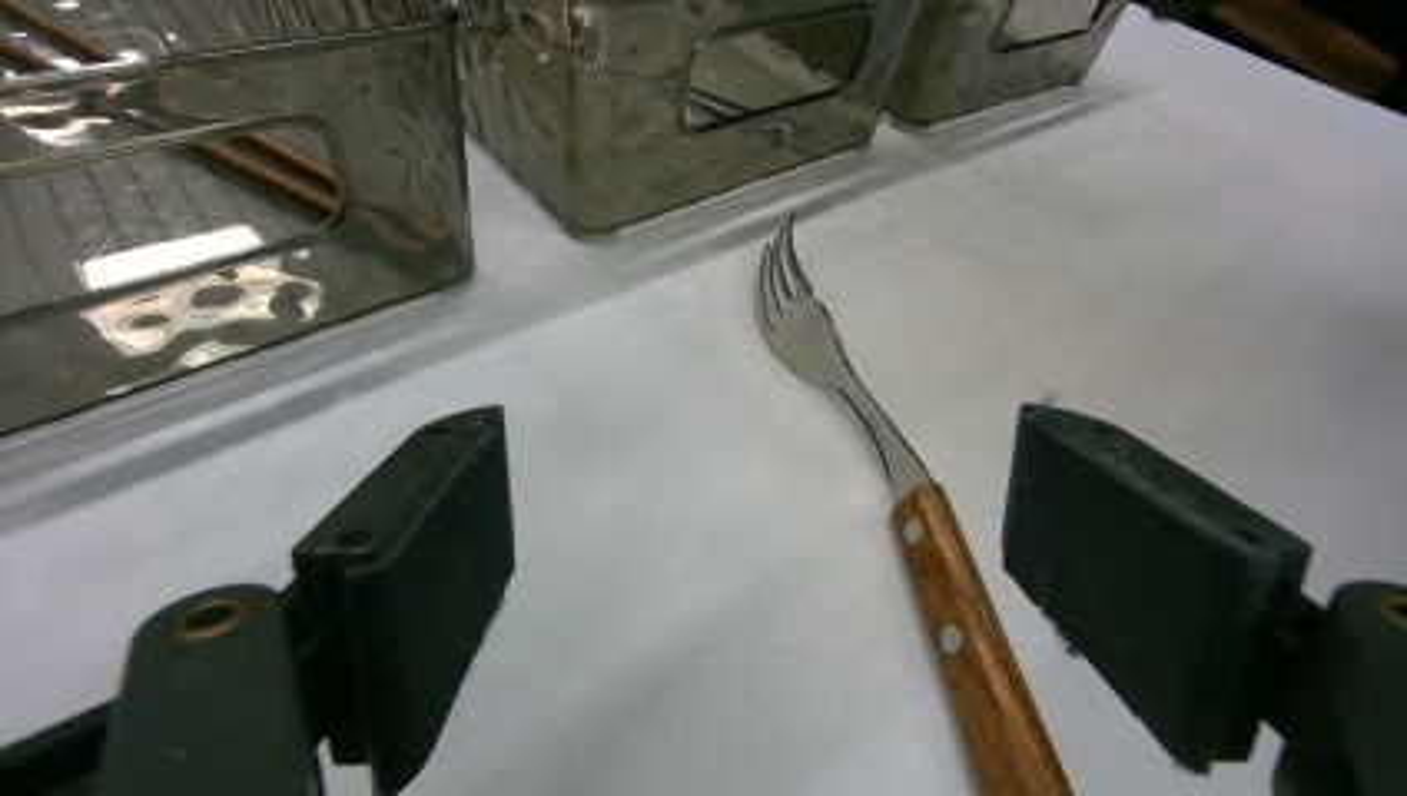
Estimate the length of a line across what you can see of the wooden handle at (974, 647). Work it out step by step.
True size ≈ 1.4 cm
Edges: (943, 660), (1004, 635)
Apparent size = sqrt((1004 - 943)^2 + (660 - 635)^2) = 66 px
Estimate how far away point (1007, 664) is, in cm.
14.6
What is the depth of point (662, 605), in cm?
15.8
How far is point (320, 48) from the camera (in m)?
0.145
